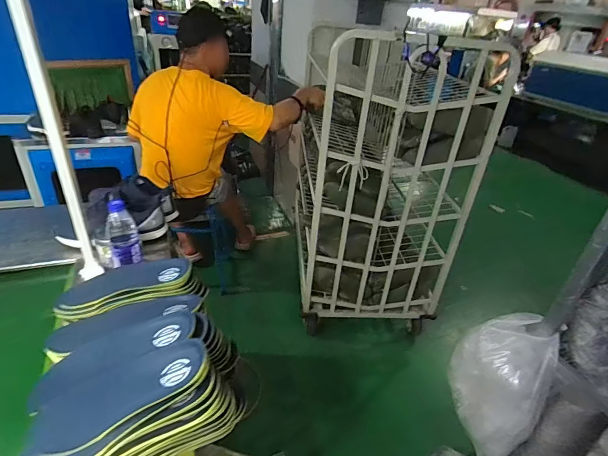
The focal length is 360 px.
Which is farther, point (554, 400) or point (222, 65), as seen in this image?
point (222, 65)

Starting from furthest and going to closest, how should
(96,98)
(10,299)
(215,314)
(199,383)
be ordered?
1. (96,98)
2. (215,314)
3. (10,299)
4. (199,383)

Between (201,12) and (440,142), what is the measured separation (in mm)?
1009

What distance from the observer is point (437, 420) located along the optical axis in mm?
1579

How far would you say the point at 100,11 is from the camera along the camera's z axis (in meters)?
2.030

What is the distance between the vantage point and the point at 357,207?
1351mm

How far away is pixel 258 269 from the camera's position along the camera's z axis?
2036 millimetres

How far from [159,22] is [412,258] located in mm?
1721

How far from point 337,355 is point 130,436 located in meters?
1.308

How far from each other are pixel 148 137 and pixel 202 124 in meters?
0.244

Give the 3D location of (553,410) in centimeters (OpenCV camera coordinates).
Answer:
(70.6, 51.6, 101.2)

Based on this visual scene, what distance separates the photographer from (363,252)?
148.6 cm

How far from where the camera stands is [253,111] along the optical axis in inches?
53.00

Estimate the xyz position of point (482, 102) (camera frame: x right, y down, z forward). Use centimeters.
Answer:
(58.2, -41.0, 117.0)

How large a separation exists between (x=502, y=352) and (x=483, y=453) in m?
0.337

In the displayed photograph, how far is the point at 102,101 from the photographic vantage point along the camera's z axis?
212.6 centimetres

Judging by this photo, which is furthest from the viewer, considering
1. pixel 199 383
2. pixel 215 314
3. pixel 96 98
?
pixel 96 98

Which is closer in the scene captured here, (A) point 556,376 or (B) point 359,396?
(A) point 556,376

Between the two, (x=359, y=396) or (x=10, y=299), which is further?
(x=359, y=396)

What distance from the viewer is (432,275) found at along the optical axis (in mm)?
1577

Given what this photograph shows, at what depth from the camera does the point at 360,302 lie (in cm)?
160.1

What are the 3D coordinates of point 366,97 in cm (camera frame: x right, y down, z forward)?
(19.5, -40.5, 111.2)

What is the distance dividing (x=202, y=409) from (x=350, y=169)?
0.950m
